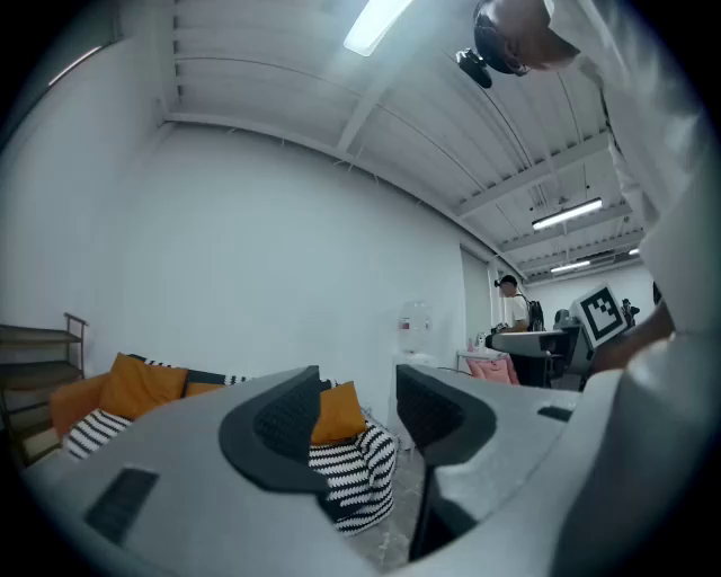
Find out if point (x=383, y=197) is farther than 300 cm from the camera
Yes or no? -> No.
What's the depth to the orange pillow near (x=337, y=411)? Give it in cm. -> About 78.1 cm.
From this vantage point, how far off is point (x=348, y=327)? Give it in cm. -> About 135.4 cm.
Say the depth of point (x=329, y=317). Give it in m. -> About 1.298 m.
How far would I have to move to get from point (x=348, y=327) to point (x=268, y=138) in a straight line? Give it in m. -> About 2.067 m.
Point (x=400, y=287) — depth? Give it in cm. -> About 169.1 cm.
